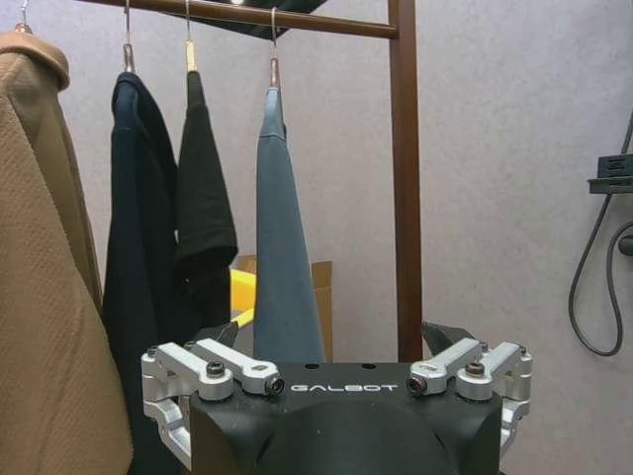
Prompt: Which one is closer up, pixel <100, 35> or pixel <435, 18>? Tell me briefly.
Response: Pixel <435, 18> sits closer.

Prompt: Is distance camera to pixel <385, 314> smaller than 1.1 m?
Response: No.

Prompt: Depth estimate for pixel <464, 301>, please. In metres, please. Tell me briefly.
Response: Depth: 1.27 m.

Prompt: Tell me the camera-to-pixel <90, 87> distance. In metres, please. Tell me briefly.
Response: 1.72 m or so.

